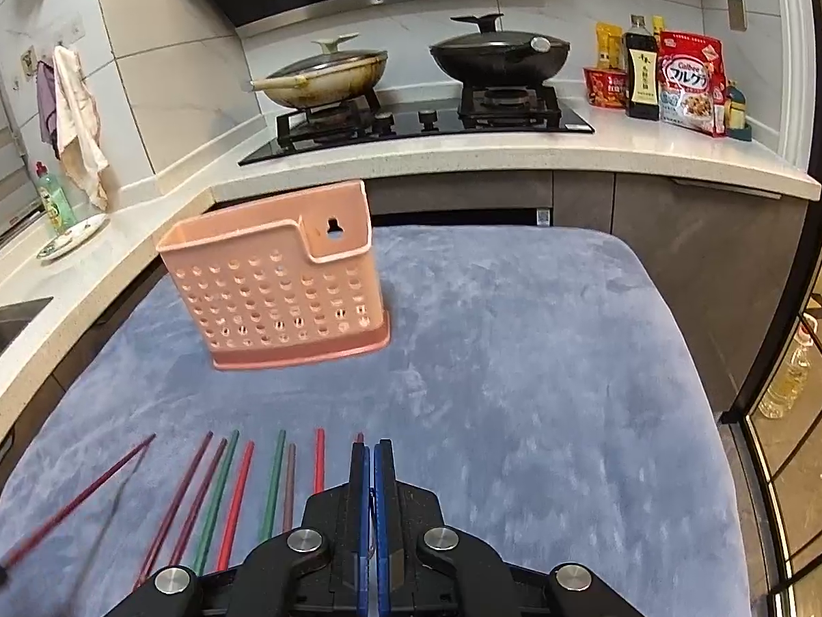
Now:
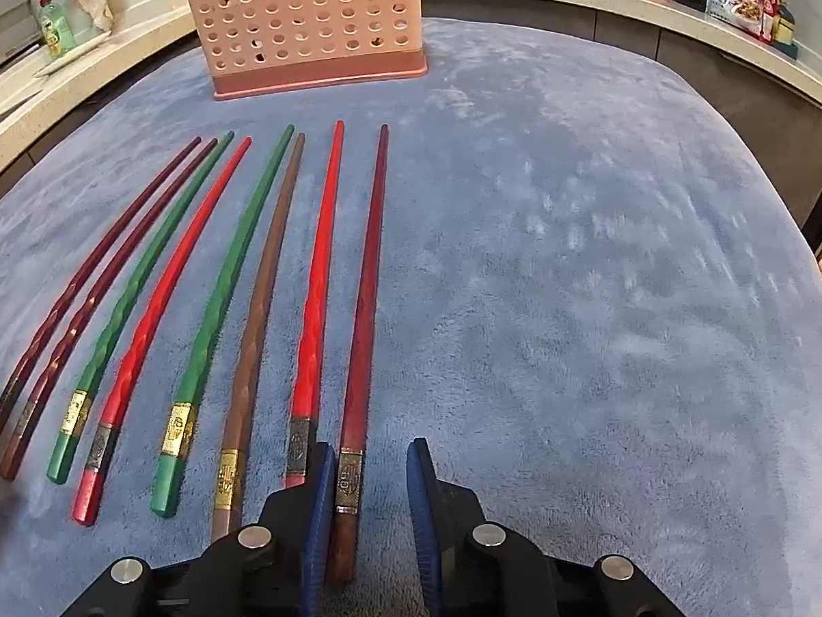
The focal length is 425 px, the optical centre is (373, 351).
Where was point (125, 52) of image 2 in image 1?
[127, 263]
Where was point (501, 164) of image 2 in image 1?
[442, 475]
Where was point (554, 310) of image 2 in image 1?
hidden
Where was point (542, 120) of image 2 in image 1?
[482, 404]
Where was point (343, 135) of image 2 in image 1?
[324, 445]
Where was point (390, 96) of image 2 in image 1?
[359, 384]
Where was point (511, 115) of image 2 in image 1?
[457, 403]
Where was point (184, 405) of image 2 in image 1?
out of view
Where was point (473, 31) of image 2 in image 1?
[434, 251]
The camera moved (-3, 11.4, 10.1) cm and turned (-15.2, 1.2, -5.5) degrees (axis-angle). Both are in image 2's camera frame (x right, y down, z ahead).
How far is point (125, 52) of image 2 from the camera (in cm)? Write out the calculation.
Same point in image 1: (127, 263)
Lens distortion: too large to triangulate
Depth by eye ≈ 42.7 cm
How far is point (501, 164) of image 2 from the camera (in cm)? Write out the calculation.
Same point in image 1: (442, 475)
Lens distortion: too large to triangulate
Depth by eye ≈ 20.6 cm
